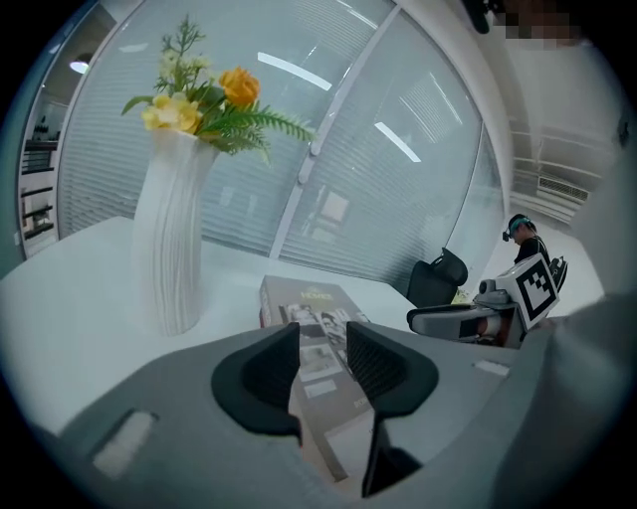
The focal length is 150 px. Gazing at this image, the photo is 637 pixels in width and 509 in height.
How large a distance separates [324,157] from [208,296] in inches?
19.88

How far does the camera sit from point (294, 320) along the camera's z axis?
185 millimetres

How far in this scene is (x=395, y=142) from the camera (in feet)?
1.655

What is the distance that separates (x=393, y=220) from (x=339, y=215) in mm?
287

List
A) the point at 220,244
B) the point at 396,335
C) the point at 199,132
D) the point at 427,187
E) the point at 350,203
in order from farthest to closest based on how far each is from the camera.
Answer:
the point at 427,187, the point at 350,203, the point at 220,244, the point at 199,132, the point at 396,335

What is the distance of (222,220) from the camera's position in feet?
1.365

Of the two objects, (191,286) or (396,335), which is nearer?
(396,335)

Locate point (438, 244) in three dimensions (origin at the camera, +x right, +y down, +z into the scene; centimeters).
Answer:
(81.0, -5.5, 87.3)

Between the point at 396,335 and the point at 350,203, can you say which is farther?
the point at 350,203

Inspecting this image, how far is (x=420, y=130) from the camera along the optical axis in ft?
1.674

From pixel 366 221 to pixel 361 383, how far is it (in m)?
0.602

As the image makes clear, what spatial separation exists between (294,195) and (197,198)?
0.352 meters

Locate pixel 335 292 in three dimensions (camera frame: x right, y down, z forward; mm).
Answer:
(32, 81, 290)

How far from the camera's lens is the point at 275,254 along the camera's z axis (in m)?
0.506

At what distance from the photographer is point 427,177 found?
0.627m

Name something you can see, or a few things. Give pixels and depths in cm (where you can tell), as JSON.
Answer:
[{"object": "top book", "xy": [308, 304], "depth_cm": 22.5}, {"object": "white vase", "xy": [174, 238]}]

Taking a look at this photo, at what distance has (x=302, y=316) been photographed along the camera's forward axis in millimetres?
197

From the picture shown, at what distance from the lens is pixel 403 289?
91.2 centimetres
